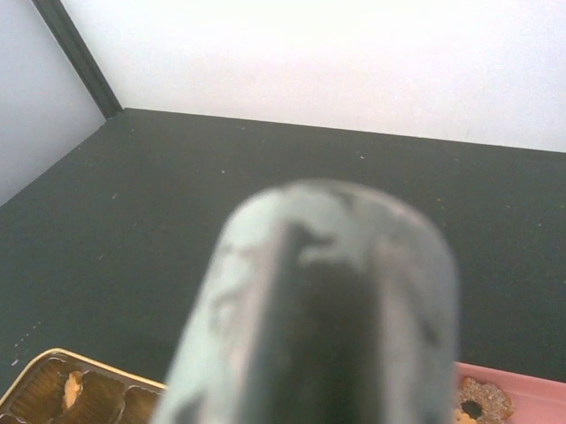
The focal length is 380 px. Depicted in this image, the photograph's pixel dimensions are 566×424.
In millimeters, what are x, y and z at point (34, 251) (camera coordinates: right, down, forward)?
(-305, 48, 463)

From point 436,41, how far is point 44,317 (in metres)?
0.483

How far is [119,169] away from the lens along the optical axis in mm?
556

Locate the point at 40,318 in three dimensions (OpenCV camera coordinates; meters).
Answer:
(-0.247, 0.108, 0.383)

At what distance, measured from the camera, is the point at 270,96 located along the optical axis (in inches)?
21.25

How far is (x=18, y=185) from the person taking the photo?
2.108 ft

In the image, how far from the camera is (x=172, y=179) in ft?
1.650

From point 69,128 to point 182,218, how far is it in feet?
1.351

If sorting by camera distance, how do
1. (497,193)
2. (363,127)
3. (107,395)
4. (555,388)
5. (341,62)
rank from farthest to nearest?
1. (363,127)
2. (341,62)
3. (497,193)
4. (107,395)
5. (555,388)

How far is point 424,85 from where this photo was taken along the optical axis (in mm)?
420

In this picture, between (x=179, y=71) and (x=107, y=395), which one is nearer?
(x=107, y=395)

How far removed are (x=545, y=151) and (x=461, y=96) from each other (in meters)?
0.100

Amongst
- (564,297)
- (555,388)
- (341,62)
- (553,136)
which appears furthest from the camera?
(341,62)

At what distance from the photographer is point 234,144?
530 millimetres

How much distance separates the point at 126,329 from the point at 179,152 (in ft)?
0.914

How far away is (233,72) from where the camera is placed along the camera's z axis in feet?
1.783

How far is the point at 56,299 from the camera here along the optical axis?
39.5 centimetres

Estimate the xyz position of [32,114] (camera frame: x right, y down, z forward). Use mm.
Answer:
(-426, -166, 640)

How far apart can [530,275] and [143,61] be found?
0.606 metres

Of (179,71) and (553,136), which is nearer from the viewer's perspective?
(553,136)

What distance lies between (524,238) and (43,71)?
2.416 feet

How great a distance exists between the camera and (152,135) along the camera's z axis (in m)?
0.604
